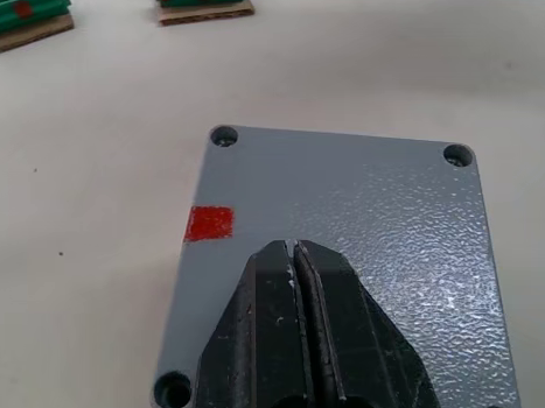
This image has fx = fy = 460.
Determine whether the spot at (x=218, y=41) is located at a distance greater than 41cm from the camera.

No

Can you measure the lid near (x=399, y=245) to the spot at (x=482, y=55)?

17.6cm

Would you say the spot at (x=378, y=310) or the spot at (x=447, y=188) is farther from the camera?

The spot at (x=447, y=188)

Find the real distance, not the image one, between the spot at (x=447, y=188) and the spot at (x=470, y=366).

4.4cm

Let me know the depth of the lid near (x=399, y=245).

10.7cm

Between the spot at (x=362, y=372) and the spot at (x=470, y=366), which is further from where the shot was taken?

The spot at (x=470, y=366)

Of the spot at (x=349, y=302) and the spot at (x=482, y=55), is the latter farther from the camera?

Yes

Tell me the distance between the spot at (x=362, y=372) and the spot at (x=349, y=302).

1.5cm

